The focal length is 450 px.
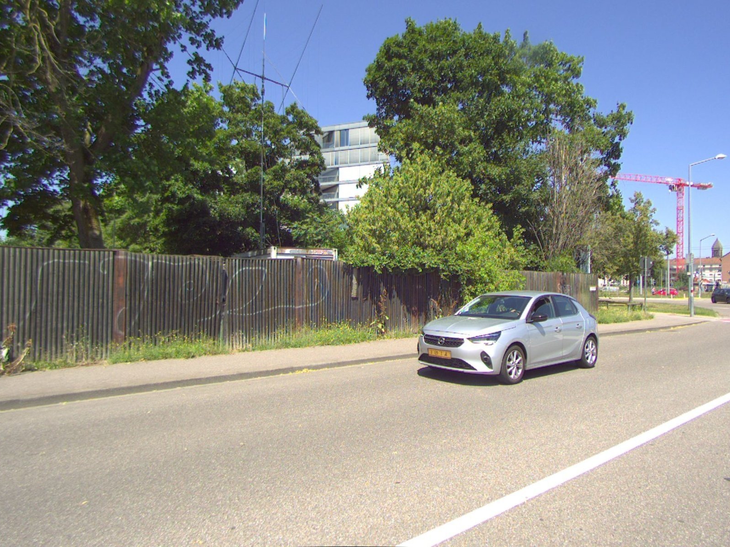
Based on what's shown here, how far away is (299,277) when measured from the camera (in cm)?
1111

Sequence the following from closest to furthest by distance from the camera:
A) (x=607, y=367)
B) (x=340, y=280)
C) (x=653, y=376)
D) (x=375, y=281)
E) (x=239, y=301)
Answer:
(x=653, y=376)
(x=607, y=367)
(x=239, y=301)
(x=340, y=280)
(x=375, y=281)

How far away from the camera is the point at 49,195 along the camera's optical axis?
17.5m

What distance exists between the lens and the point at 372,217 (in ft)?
65.5

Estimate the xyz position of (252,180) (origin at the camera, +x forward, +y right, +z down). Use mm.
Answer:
(28850, -7239, -5780)

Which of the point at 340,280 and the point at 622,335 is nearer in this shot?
the point at 340,280

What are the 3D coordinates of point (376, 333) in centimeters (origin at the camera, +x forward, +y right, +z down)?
(1225, 31, 157)

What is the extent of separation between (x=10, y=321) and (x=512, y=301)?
9513 mm

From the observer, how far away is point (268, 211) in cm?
3467

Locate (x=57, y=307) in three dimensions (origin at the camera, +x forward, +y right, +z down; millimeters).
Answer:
(7990, -5576, 592)

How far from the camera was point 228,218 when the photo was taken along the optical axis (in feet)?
89.6

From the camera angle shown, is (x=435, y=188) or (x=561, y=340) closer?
(x=561, y=340)

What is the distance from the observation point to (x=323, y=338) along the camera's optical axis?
1086 centimetres

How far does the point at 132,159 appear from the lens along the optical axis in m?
14.0

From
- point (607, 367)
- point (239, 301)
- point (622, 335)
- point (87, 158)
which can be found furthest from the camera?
point (87, 158)

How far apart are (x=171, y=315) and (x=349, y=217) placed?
930cm

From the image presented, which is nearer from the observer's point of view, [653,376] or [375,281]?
[653,376]

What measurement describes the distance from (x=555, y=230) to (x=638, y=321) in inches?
202

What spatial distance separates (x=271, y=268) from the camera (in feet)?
34.8

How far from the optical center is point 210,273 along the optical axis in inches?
375

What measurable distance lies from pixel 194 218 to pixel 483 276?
1885cm

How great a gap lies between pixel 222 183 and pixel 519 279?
23613 mm

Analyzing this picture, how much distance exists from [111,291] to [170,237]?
2423cm
